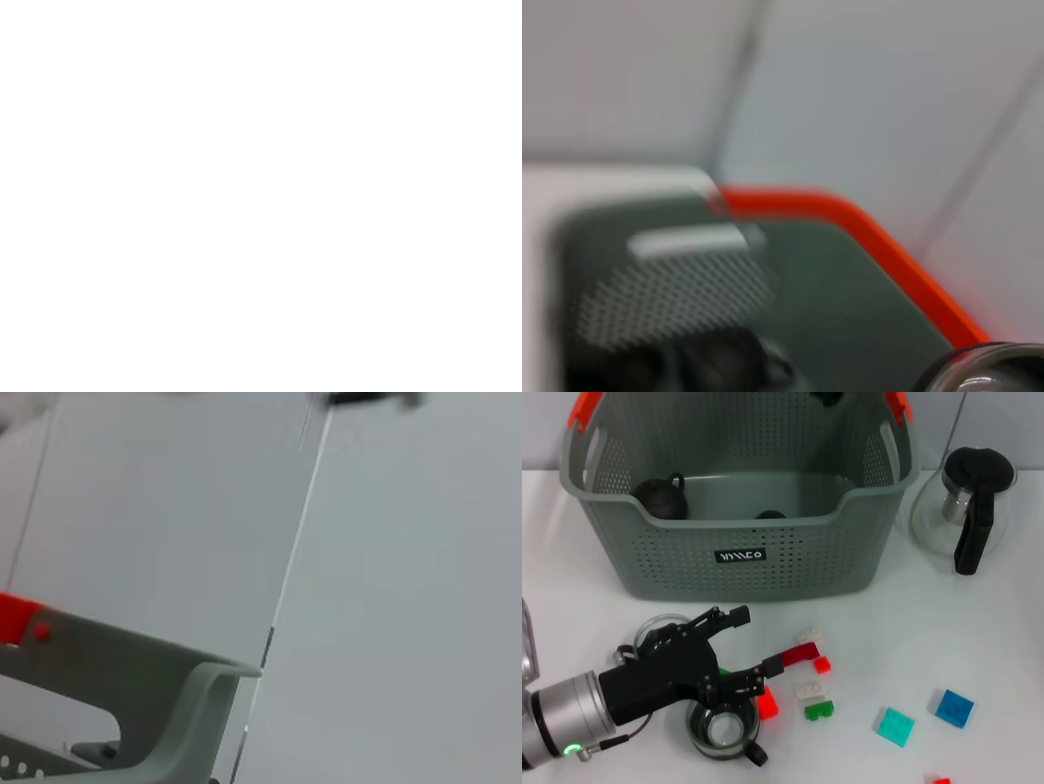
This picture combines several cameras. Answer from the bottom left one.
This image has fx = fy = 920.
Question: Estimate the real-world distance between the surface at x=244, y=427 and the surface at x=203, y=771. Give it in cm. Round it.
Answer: 51 cm

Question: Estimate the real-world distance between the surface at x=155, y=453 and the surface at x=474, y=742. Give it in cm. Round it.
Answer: 40 cm

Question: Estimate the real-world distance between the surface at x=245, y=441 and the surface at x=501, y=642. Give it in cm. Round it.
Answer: 30 cm

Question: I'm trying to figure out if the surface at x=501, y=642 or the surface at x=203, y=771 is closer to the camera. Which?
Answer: the surface at x=203, y=771

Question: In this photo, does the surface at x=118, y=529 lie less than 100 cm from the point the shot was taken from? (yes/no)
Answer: yes

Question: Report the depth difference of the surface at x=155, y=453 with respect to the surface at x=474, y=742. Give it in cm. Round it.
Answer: -14 cm

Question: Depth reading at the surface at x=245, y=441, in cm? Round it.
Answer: 82 cm

